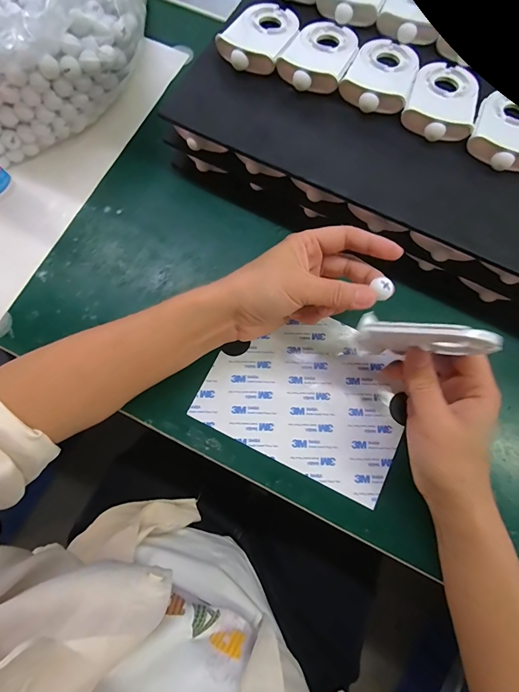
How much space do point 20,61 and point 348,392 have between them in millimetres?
391

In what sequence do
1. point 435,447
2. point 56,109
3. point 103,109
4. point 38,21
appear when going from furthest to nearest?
point 103,109 > point 56,109 > point 38,21 > point 435,447

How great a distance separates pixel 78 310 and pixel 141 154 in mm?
188

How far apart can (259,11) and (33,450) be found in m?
0.44

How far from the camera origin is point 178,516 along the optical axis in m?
0.44

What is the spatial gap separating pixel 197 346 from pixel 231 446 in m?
0.09

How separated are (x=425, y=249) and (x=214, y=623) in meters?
0.34

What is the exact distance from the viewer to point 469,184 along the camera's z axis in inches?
11.78

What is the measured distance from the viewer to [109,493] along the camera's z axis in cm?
54.0

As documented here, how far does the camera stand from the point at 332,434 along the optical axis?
11.93 inches

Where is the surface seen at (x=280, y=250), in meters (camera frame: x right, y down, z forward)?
(0.016, -0.074, 0.272)

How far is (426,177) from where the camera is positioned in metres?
0.30

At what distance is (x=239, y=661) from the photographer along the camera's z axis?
22.9 centimetres

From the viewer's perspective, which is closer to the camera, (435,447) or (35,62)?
(435,447)

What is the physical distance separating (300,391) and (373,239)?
13.9 centimetres

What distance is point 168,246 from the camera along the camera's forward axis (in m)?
0.35

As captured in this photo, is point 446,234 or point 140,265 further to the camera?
point 140,265

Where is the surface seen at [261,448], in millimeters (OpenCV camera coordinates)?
(2, 87, 301)

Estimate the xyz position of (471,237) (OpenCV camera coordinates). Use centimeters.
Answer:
(17.4, -8.9, 28.9)

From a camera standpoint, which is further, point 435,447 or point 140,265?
point 140,265

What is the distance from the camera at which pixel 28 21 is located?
27.1 centimetres

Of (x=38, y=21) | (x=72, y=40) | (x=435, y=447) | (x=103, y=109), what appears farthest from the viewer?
(x=103, y=109)

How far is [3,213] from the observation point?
359mm
